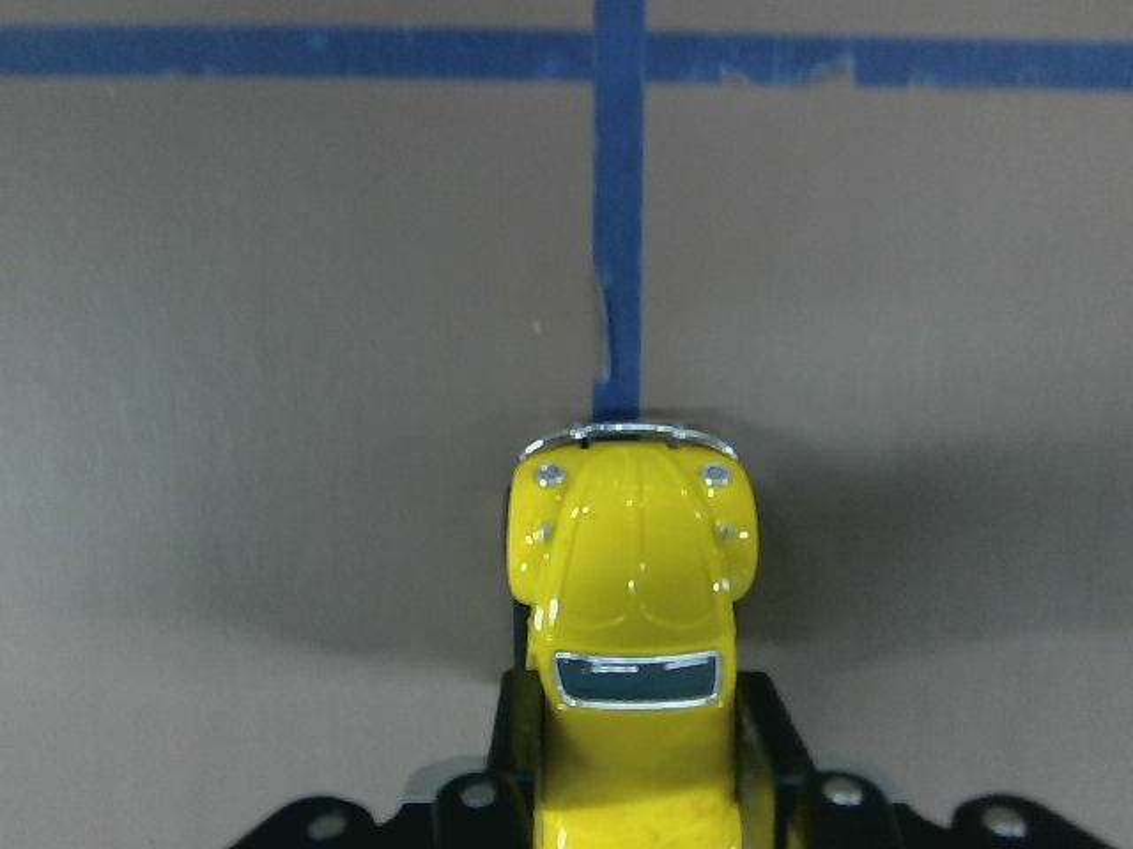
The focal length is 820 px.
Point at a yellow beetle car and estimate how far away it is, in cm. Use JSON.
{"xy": [631, 513], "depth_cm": 14.4}
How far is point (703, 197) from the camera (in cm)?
15.7
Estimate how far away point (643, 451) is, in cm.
14.9
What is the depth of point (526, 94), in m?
0.153
